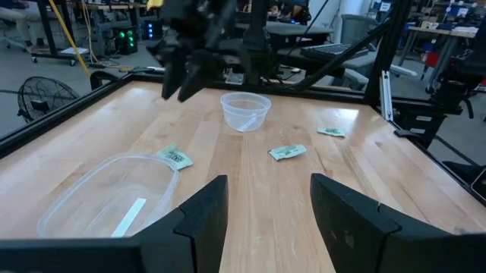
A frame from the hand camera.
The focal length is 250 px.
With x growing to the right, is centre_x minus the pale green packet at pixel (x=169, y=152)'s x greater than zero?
yes
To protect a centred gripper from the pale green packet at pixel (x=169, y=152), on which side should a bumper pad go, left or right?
left
